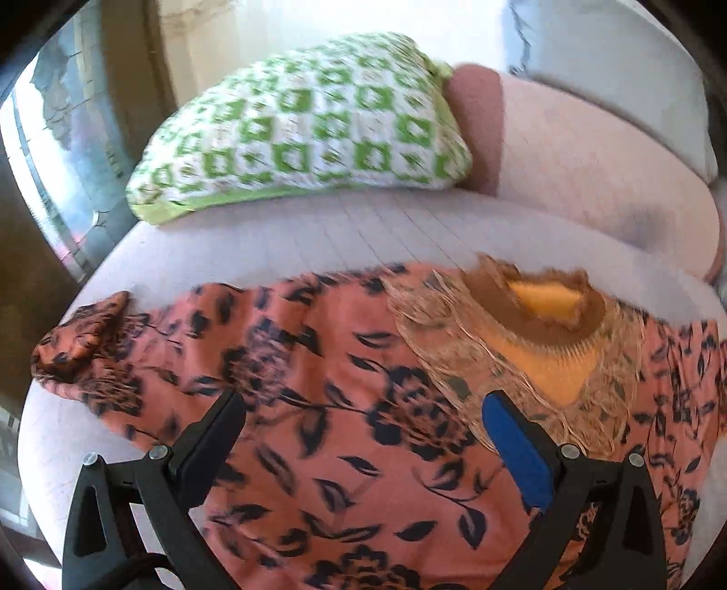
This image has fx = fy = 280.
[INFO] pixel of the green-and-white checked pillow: 300,123
